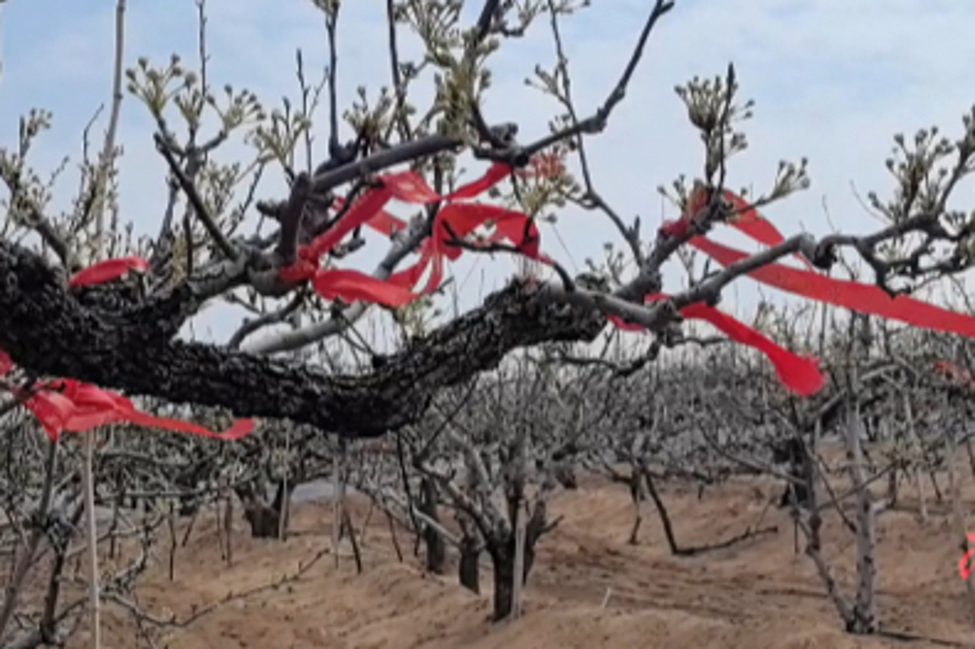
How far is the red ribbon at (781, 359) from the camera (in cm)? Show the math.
Edges: (614, 317), (815, 393)
True size ≈ 35.3 cm
Size in pixels = √((815 - 614)² + (393 - 317)²) = 215 px
Focal length ≈ 1370 px
Depth = focal length · true size / size in pixels = 1370 · 35.3 / 215 = 224.9 cm
